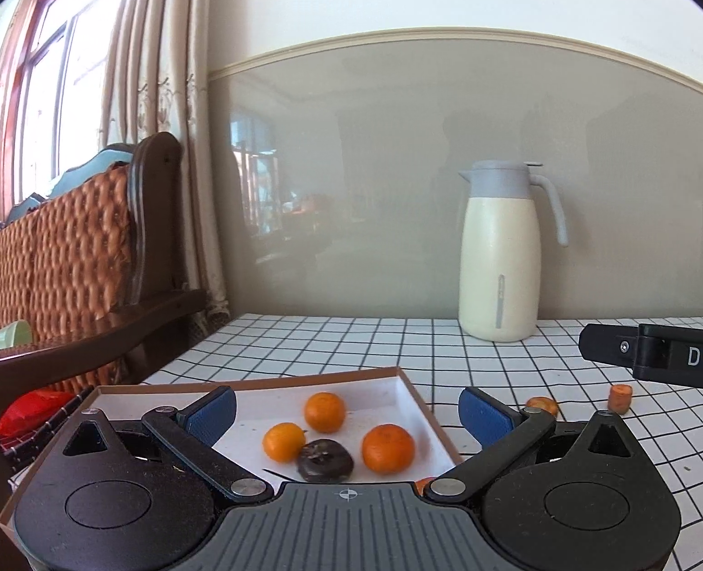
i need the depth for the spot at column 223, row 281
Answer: Roughly 69.6 cm
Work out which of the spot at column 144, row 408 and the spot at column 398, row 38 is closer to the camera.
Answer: The spot at column 144, row 408
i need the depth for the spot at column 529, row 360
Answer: Roughly 41.3 cm
